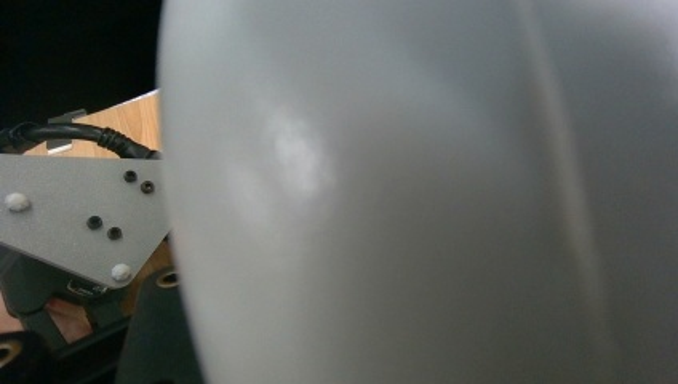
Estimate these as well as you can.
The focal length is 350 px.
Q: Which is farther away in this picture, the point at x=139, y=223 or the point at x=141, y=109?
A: point at x=141, y=109
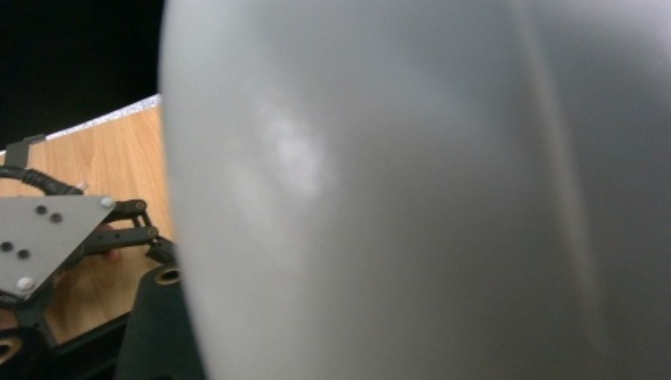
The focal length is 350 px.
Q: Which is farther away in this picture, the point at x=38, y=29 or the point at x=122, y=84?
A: point at x=122, y=84
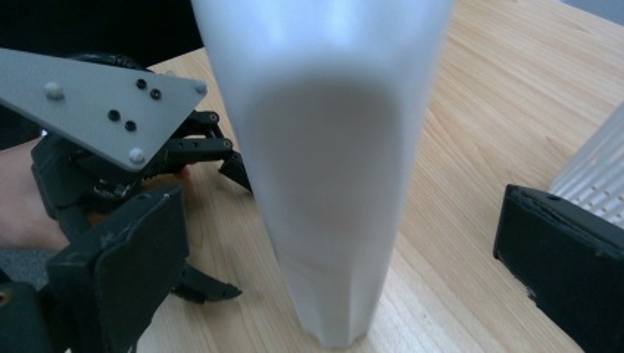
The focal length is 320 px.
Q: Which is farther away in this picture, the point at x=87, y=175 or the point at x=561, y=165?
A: point at x=561, y=165
